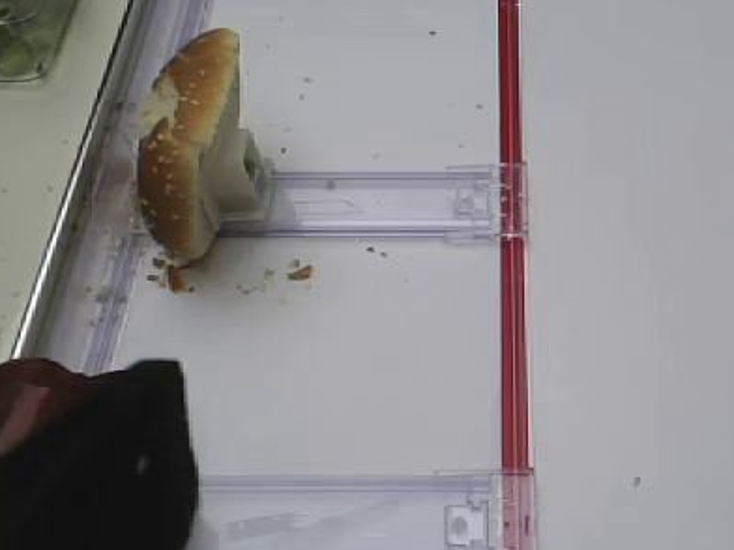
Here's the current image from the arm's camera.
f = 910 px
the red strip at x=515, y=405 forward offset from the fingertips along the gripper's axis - 19.7 cm.
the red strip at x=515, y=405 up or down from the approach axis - Down.
